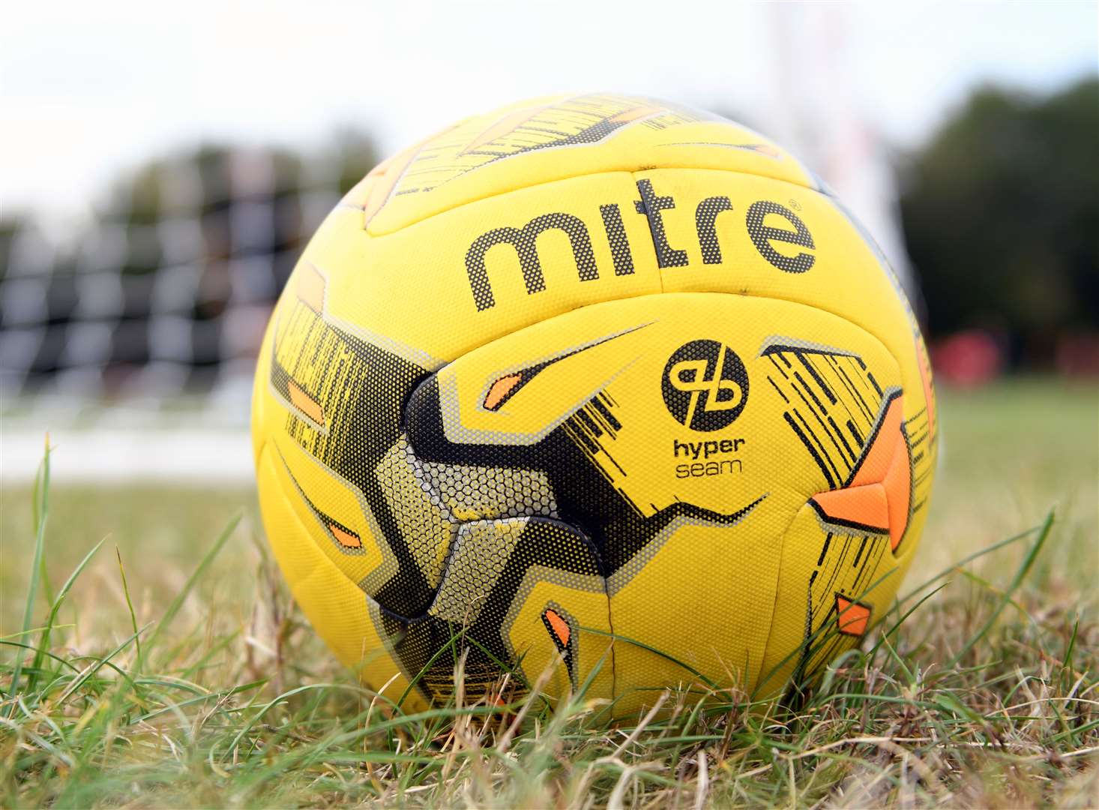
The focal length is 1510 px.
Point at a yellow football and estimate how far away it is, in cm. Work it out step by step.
Position in the image: (594, 413)
Opposite edges: (253, 413), (934, 408)
Size in pixels = sqrt((934 - 253)^2 + (413 - 408)^2) = 681 px
Real size ≈ 21.1 cm
Distance = focal length * real size / size in pixels = 1510 * 21.1 / 681 = 46.8 cm
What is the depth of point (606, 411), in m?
0.45
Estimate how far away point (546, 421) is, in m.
0.45
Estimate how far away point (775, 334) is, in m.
0.46
